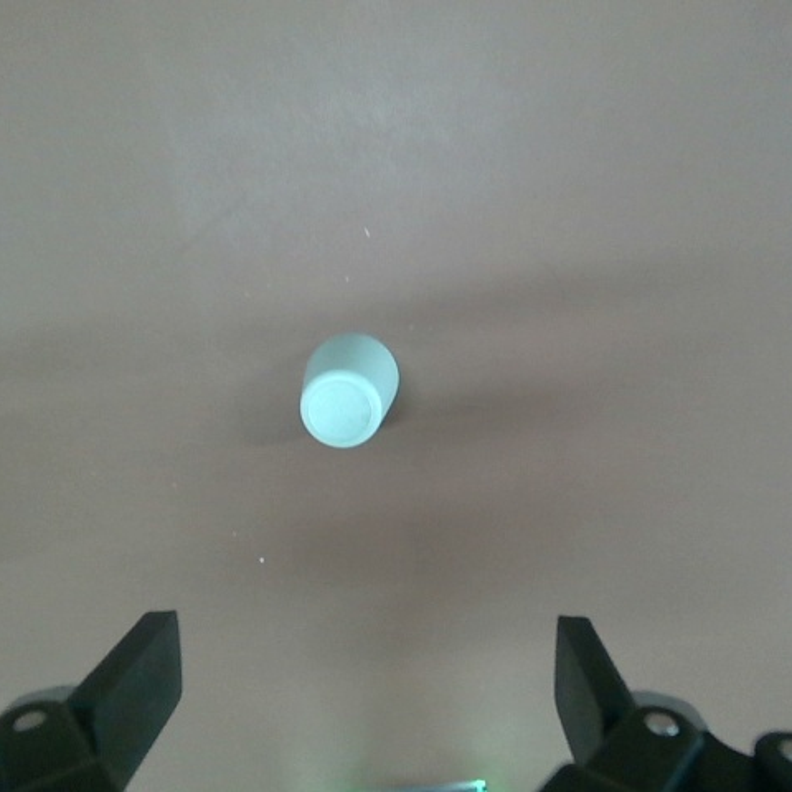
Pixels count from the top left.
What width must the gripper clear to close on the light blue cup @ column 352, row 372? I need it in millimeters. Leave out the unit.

64

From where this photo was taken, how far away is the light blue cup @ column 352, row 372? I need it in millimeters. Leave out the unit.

438

